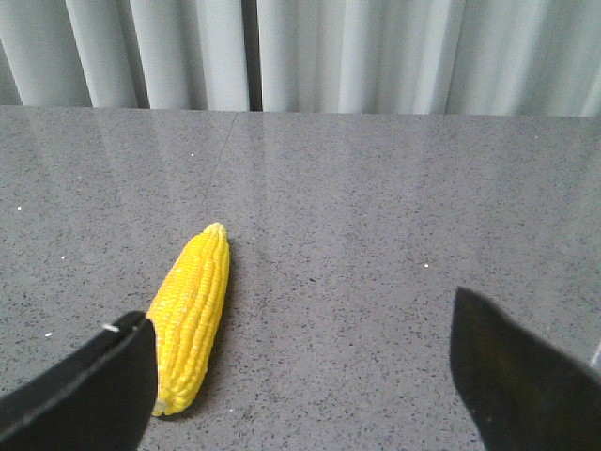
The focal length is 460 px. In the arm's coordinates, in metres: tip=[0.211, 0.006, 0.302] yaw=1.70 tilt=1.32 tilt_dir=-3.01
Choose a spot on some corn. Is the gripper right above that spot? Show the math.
Corn: at (184, 312)
Going straight down, the gripper lands: below the image
Offset right in the image ~ -0.087 m
Offset up in the image ~ 0.145 m
Image right, in the arm's axes = (cos(yaw), sin(yaw)) = (cos(1.70), sin(1.70)) = (-0.129, 0.992)
Image up, in the arm's axes = (-sin(yaw), cos(yaw)) = (-0.992, -0.129)
Move = offset right * image right + offset up * image up = -0.087 * (-0.129, 0.992) + 0.145 * (-0.992, -0.129) = (-0.133, -0.105) m
Goal = tip + move = (0.211, 0.006) + (-0.133, -0.105) = (0.078, -0.099) m
Distance to move = sqrt((-0.133)**2 + (-0.105)**2) = 0.169 m
Lined up (within 0.02 m)? 0.169 >= 0.02, so no
